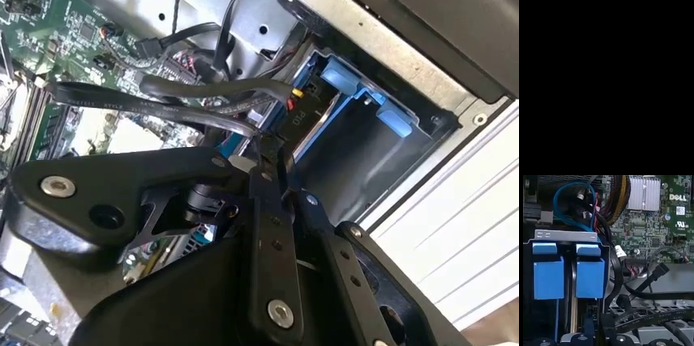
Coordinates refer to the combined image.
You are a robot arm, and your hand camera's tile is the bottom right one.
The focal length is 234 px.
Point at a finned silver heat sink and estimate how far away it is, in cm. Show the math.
Position in the image: (643, 194)
Opposite edges: (643, 210), (645, 178)
Size in the image = √((645 − 643)² + (210 − 178)²) = 32 px
Physical size ≈ 4.2 cm
Distance from the camera = focal length × physical size ÷ size in the image = 234 × 4.2 ÷ 32 = 30.7 cm
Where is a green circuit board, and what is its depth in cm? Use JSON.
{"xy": [683, 195], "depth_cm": 32.2}
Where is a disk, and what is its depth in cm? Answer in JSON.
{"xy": [589, 272], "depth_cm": 16.6}
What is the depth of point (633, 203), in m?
0.304
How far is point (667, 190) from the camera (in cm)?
31.8
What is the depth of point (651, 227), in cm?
31.7
